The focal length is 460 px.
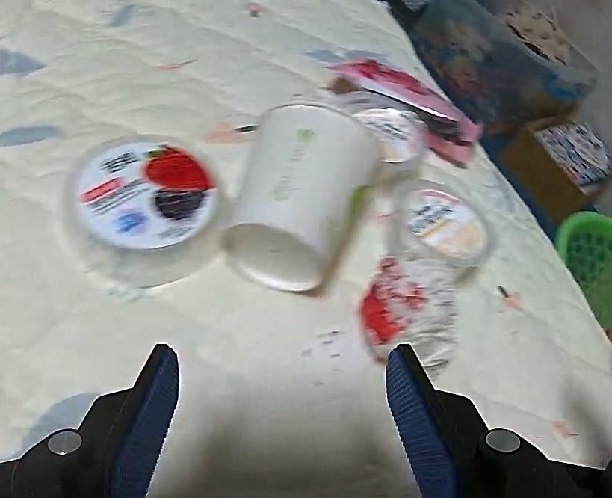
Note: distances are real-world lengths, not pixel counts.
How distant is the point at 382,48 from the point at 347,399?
0.359m

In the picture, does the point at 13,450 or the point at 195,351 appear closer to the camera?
the point at 13,450

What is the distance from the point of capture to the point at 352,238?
0.906 ft

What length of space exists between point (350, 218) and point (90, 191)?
0.133 m

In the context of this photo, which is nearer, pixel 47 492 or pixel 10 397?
pixel 47 492

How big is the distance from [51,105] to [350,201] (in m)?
0.212

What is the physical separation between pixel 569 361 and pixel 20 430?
323mm

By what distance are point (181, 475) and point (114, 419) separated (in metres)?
0.110

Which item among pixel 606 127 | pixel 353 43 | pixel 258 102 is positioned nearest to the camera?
pixel 258 102

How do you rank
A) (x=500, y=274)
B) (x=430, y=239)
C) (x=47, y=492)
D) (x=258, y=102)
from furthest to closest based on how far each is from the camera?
(x=258, y=102)
(x=500, y=274)
(x=430, y=239)
(x=47, y=492)

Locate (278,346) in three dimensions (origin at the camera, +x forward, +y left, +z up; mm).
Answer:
(222, 13, -48)

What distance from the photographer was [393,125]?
0.302 m

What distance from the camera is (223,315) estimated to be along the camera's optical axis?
0.730ft

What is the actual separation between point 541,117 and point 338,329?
3.198 ft

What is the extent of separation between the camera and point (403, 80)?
355 millimetres

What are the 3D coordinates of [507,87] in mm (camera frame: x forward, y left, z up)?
(921, -456, 356)

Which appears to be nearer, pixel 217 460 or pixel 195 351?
pixel 217 460

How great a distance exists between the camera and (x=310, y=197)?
0.685 ft

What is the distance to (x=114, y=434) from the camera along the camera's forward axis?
77 mm

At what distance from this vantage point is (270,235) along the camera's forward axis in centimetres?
20.5

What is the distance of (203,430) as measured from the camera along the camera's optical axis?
187 mm

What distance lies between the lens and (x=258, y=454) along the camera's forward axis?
0.188 metres

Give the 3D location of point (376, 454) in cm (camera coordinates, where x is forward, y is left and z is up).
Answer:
(20.2, -3.5, -9.7)
